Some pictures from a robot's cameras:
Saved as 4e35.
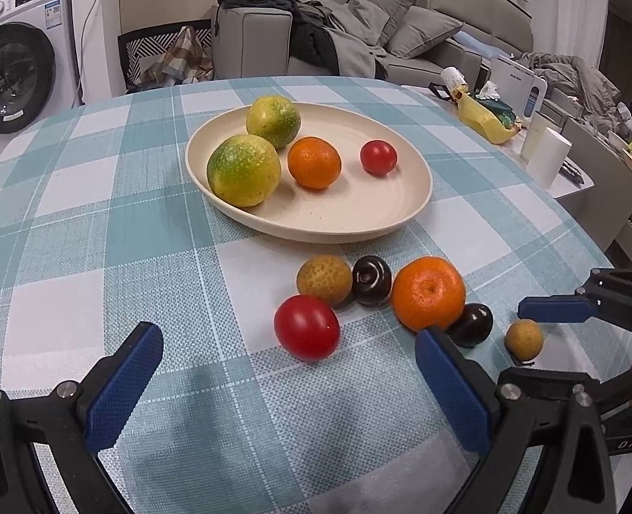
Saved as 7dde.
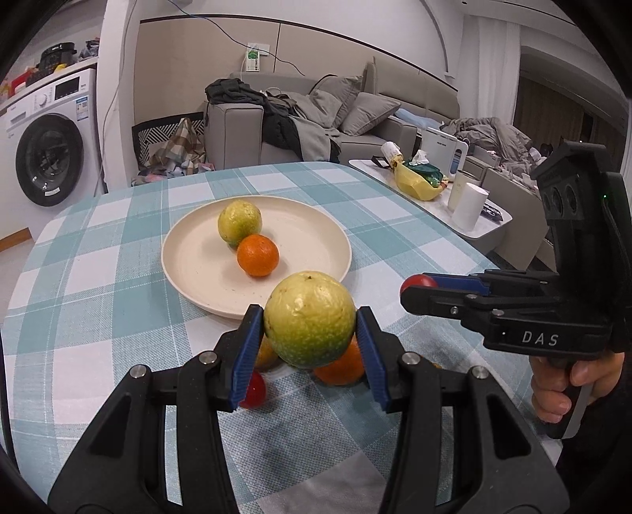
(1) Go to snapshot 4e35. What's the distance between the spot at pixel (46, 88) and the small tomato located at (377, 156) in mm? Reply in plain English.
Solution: About 1228 millimeters.
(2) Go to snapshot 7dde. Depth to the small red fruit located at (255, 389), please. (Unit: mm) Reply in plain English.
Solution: About 125 millimeters.
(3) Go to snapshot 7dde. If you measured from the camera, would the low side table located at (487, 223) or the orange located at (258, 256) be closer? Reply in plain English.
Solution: Should be the orange.
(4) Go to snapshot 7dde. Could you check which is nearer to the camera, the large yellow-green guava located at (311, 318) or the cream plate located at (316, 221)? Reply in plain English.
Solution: The closer one is the large yellow-green guava.
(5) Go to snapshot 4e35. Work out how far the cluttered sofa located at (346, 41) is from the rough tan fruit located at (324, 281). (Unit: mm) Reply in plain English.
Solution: Somewhere around 1197 millimeters.
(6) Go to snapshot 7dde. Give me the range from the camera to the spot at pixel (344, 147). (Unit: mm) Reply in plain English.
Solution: Roughly 1275 millimeters.
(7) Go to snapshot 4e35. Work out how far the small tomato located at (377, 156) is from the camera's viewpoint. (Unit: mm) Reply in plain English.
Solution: About 239 millimeters.
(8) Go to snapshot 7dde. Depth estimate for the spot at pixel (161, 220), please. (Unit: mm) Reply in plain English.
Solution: Looks like 296 millimeters.
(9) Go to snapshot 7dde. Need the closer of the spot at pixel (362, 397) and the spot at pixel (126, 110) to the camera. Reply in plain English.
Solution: The spot at pixel (362, 397) is closer to the camera.
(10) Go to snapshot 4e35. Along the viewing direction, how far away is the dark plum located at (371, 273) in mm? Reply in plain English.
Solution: It's roughly 159 millimeters from the lens.
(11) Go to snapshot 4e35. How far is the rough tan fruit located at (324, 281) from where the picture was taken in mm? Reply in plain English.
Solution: 148 millimeters from the camera.
